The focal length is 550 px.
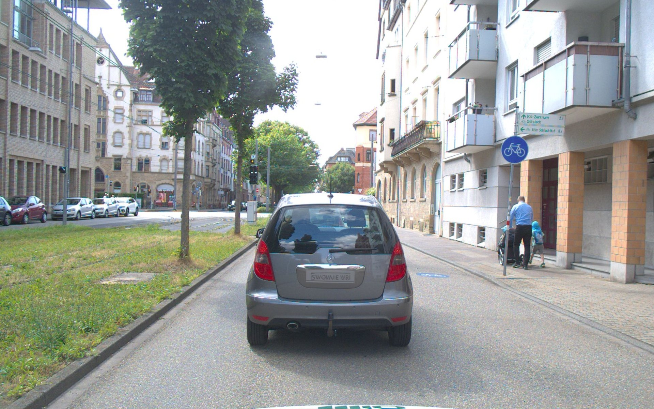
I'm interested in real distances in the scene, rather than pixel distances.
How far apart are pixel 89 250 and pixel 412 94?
24616 mm

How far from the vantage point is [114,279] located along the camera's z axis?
32.0 feet

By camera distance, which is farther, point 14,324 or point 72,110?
point 72,110

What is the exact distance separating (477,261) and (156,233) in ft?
46.5

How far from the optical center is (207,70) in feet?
36.6

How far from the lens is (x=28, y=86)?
37895mm

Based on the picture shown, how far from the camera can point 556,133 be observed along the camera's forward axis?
39.9ft

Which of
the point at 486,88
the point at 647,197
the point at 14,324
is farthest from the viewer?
the point at 486,88

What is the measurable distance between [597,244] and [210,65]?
1106 cm

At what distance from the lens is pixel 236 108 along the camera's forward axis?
20.0 m

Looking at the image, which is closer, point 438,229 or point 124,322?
point 124,322

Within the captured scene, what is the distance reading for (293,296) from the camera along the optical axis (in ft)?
17.8

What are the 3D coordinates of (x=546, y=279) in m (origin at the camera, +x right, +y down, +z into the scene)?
(4.55, 1.60, 11.71)

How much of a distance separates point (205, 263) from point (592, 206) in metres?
10.6

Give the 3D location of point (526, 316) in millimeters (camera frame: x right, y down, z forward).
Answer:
(2794, 1585, 7910)

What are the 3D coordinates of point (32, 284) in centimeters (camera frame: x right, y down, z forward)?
(-496, 131, 911)

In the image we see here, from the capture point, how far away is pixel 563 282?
1142 centimetres

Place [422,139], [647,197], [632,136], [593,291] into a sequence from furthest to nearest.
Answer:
1. [422,139]
2. [647,197]
3. [632,136]
4. [593,291]

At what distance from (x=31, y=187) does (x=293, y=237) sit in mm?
39700

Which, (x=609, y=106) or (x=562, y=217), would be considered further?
(x=562, y=217)

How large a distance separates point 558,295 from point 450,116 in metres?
12.9

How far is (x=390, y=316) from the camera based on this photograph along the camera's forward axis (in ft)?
17.7

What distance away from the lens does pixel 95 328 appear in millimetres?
6034
